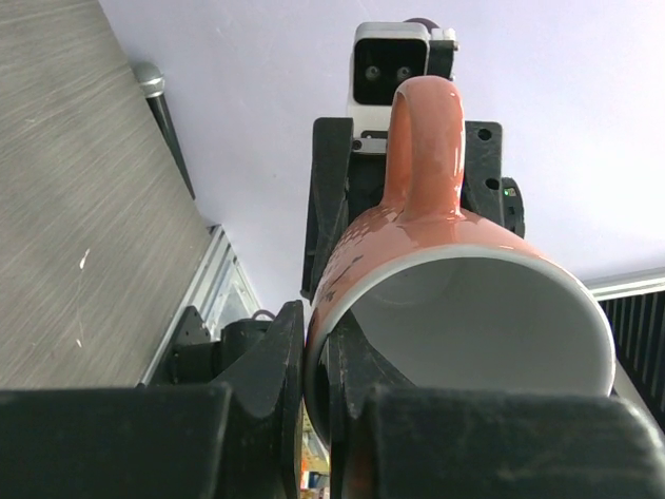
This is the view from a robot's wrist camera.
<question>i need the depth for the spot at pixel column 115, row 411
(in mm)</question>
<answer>Around 33 millimeters</answer>
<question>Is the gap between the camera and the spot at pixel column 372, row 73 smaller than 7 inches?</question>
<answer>No</answer>
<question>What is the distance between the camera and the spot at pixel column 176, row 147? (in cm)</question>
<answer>Around 73.6 centimeters</answer>
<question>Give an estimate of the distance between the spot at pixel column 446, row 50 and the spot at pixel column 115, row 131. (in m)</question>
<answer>Around 0.474 meters</answer>
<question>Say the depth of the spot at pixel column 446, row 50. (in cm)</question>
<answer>Around 25.3 centimeters</answer>
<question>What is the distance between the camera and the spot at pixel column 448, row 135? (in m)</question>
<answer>Around 0.122 meters</answer>
